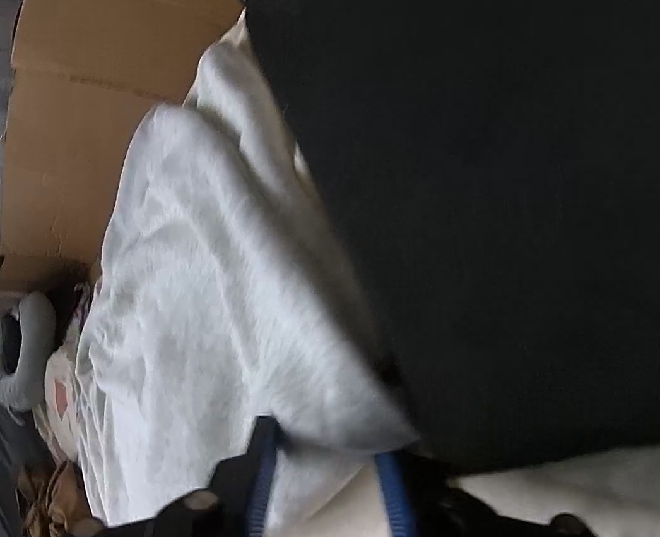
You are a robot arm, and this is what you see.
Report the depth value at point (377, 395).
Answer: Approx. 10.1 centimeters.
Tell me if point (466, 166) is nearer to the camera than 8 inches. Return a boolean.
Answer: True
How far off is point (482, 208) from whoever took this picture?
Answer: Approx. 8.2 centimeters.
